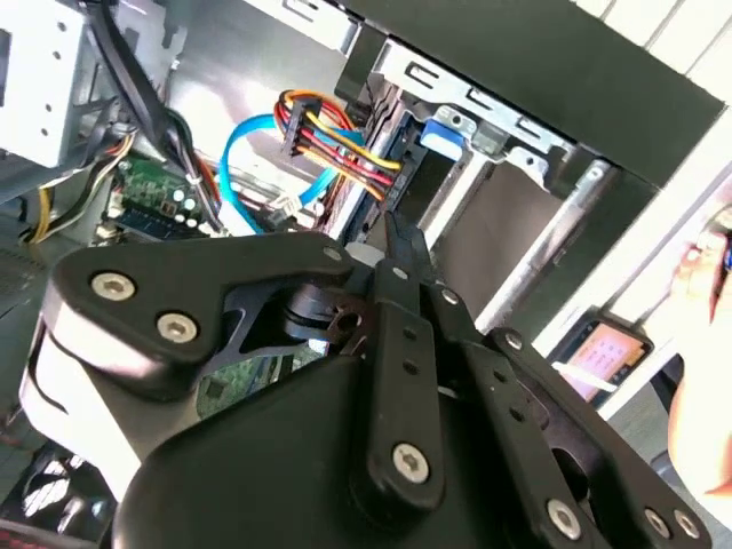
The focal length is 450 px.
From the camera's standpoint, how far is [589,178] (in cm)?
17.9

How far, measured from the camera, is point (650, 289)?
1.310ft

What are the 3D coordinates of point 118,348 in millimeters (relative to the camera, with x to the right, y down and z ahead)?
(-36, 11, 65)

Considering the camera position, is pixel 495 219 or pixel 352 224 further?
pixel 495 219

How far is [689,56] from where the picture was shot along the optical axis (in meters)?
0.306

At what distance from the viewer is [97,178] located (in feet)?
1.073

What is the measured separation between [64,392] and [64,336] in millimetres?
11

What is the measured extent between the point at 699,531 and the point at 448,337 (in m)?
0.058

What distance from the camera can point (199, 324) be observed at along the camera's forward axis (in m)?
0.074

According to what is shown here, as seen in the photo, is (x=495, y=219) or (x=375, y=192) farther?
(x=495, y=219)

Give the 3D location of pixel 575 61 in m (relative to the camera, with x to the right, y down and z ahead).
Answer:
(0.073, -0.072, 0.154)

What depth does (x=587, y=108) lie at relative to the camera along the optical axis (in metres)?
0.161

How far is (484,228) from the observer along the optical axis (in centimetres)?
30.3

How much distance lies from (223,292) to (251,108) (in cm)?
27.7

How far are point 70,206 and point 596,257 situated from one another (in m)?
0.361

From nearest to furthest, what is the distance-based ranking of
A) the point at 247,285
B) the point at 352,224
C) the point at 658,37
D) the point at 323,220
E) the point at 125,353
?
1. the point at 125,353
2. the point at 247,285
3. the point at 352,224
4. the point at 323,220
5. the point at 658,37

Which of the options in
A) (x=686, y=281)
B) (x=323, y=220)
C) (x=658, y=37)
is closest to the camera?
(x=323, y=220)

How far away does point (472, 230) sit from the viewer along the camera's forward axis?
322 mm

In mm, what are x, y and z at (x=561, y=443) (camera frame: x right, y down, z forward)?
(44, 38, 100)

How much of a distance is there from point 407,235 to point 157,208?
26.2 cm

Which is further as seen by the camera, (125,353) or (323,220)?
(323,220)

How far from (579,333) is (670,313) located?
0.086m

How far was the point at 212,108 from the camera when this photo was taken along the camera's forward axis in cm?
32.6
